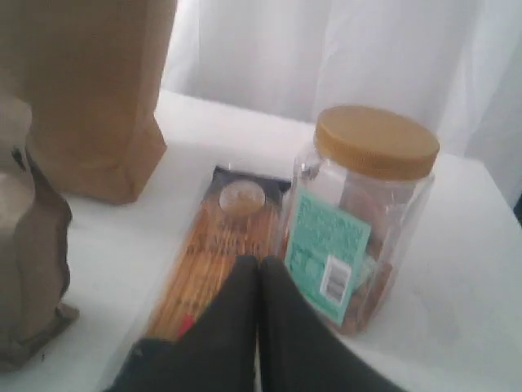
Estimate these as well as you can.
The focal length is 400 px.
The side-to-side move that centers the gripper on the spaghetti packet at (x=213, y=260) is 39 mm to the left.
Moving straight along its axis, the tool tip reaches the level of the spaghetti packet at (x=213, y=260) after 213 mm.
The pouch at (x=28, y=269) lies ahead of the gripper tips, along the gripper axis, by 125 mm.
The separation between the fingertips and the jar at (x=368, y=211) measures 192 mm.
With the gripper as reference, the pouch at (x=28, y=269) sits to the left.
